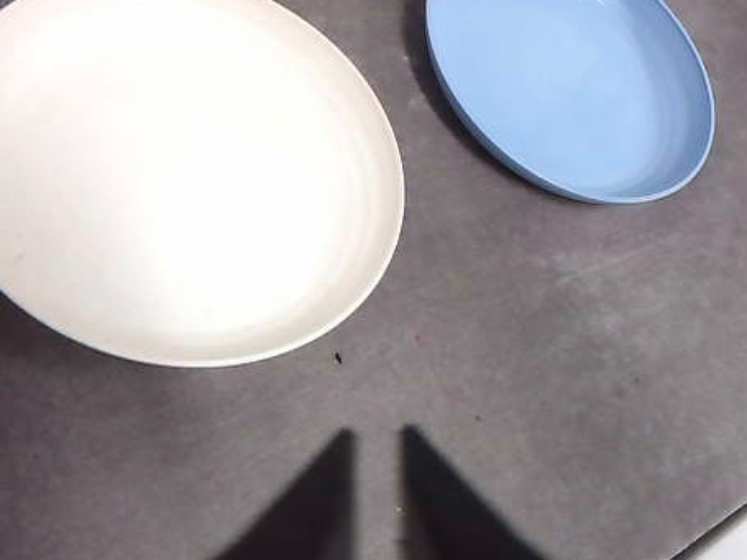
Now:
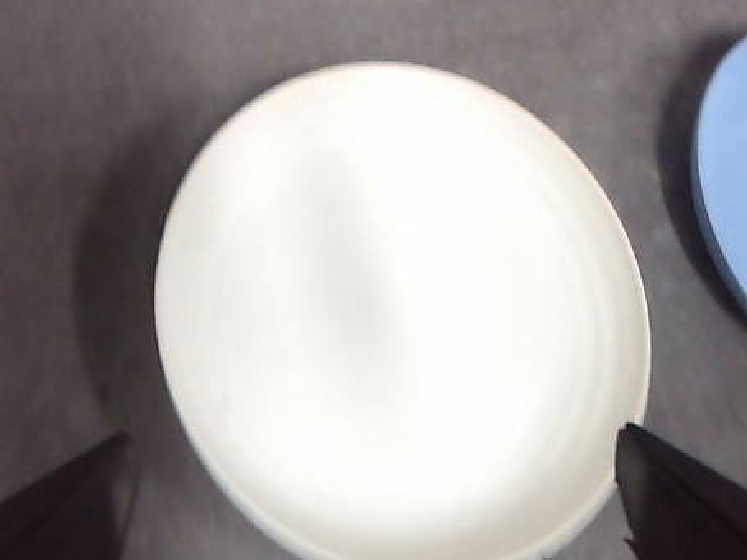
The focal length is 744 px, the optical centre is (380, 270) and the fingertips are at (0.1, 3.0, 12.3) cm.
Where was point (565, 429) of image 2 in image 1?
[343, 251]
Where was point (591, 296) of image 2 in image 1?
[353, 147]
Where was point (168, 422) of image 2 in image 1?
out of view
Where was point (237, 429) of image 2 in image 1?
[36, 271]
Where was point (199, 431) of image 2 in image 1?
out of view
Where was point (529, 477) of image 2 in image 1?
[320, 285]
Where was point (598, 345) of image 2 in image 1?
[363, 184]
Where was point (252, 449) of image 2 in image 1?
[53, 290]
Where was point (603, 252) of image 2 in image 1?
[358, 112]
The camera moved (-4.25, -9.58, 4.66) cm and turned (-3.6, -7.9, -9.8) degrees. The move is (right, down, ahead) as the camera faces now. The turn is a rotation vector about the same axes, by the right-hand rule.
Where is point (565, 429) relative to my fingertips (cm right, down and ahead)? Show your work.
In image 1: (343, 251)
Lens distortion: small
Corrected for the turn = (343, 251) rotated by (3.6, 7.9, 9.8) degrees = (453, 207)
Shift in y = 207 − 429 = -222 px
Pixels from centre = 207 − 270 = -63 px
Depth = (focal length × move down − pixels from centre × move ahead) / shift = (744 × (-9.58) − (-63) × 4.66) / (-222) = (-7127.52 − (-293.58)) / (-222) = -6833.94 / (-222) = 30.8 cm
Right of the camera = (x − centre x) × depth / focal length = (565 − 380) × 30.8 / 744 = 7.7 cm
Down from the camera = (y − centre y) × depth / focal length = (429 − 270) × 30.8 / 744 = 6.6 cm
Offset = (right, down, depth) − fingertips = (7.7, 6.6, 30.8) − (0.1, 3.0, 12.3) = (7.6, 3.6, 18.5) cm
Between the fingers? no
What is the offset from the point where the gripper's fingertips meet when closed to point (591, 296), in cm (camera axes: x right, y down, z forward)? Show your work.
In image 1: (353, 147)
Lens distortion: small
Corrected for the turn = (353, 147) rotated by (3.6, 7.9, 9.8) degrees = (482, 104)
Shift in y = 104 − 296 = -192 px
Pixels from centre = 104 − 270 = -166 px
Depth = (focal length × move down − pixels from centre × move ahead) / shift = (744 × (-9.58) − (-166) × 4.66) / (-192) = (-7127.52 − (-773.56)) / (-192) = -6353.96 / (-192) = 33.1 cm
Right of the camera = (x − centre x) × depth / focal length = (591 − 380) × 33.1 / 744 = 9.4 cm
Down from the camera = (y − centre y) × depth / focal length = (296 − 270) × 33.1 / 744 = 1.2 cm
Offset = (right, down, depth) − fingertips = (9.4, 1.2, 33.1) − (0.1, 3.0, 12.3) = (9.3, -1.8, 20.8) cm
Between the fingers? no
